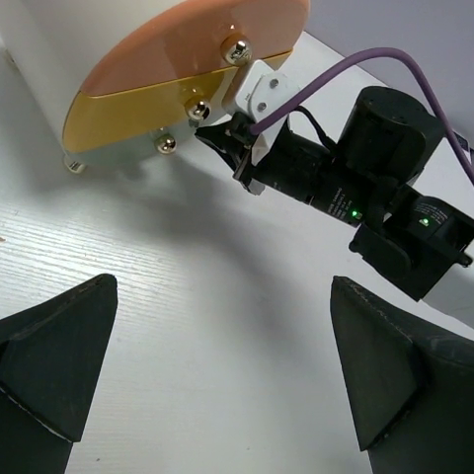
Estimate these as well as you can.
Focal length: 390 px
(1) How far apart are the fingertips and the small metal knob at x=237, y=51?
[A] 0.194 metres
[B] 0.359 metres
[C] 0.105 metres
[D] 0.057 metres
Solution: [A]
